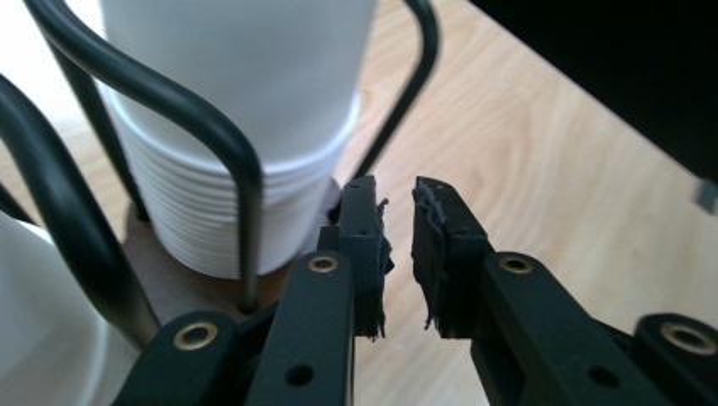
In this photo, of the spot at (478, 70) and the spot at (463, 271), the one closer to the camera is the spot at (463, 271).
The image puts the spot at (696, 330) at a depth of 57 millimetres.
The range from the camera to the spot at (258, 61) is 75 millimetres.
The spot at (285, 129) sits 93 millimetres from the camera.
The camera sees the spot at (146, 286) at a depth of 157 millimetres.
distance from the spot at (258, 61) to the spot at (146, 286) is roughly 126 millimetres
